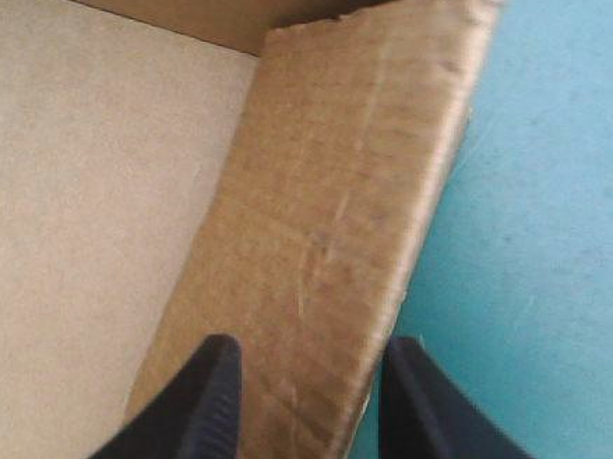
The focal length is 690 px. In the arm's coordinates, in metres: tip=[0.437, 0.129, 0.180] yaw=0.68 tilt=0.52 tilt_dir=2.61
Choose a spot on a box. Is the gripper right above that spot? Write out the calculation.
Box: pixel (155, 126)
Spot straight below the gripper: (309, 386)
Gap right in the image: about -0.069 m
Gap up in the image: about 0.070 m
Image right, in the arm's axes = (cos(yaw), sin(yaw)) = (cos(0.68), sin(0.68)) = (0.778, 0.629)
Image up, in the arm's axes = (-sin(yaw), cos(yaw)) = (-0.629, 0.778)
Move = gap right * image right + gap up * image up = -0.069 * (0.778, 0.629) + 0.070 * (-0.629, 0.778) = (-0.098, 0.011) m
Target = tip + move = (0.437, 0.129) + (-0.098, 0.011) = (0.339, 0.140) m
Length of the move = sqrt((-0.098)^2 + 0.011^2) = 0.099 m
Lined up (within 0.02 m)? 0.099 >= 0.02, so no
